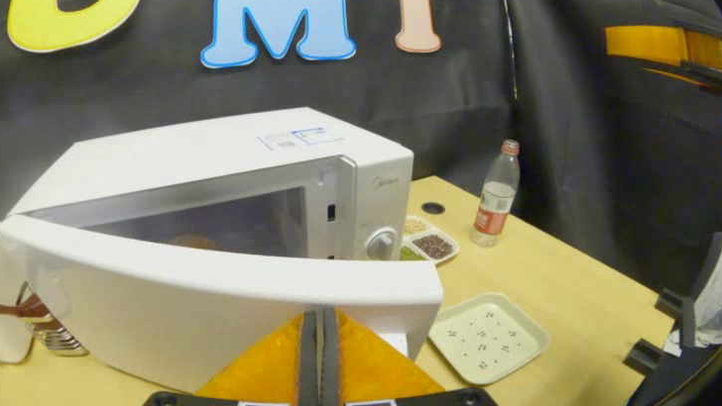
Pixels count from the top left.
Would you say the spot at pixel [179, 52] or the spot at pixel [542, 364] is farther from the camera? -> the spot at pixel [179, 52]
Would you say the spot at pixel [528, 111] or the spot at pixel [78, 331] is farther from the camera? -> the spot at pixel [528, 111]
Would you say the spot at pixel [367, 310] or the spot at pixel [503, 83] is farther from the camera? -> the spot at pixel [503, 83]
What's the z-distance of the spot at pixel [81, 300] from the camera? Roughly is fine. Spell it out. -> fifteen centimetres
